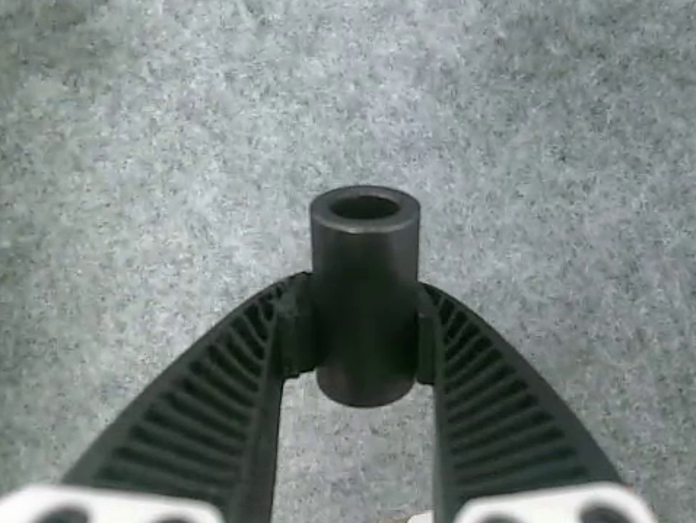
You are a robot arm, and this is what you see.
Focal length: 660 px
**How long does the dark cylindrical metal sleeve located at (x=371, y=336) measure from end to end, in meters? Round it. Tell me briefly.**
End to end, the dark cylindrical metal sleeve located at (x=371, y=336) spans about 0.04 m.

